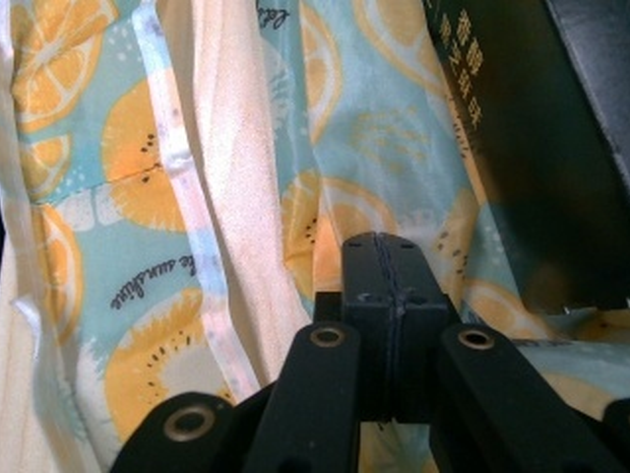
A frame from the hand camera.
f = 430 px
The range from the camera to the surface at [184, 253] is 119 mm.
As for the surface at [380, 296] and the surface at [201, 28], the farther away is the surface at [201, 28].
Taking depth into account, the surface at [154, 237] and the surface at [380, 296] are 72 mm apart.
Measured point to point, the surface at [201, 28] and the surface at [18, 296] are 95 mm apart.
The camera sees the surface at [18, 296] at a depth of 120 mm.
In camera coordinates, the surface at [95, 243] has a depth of 122 mm.
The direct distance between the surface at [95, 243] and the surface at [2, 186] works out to 34 mm.
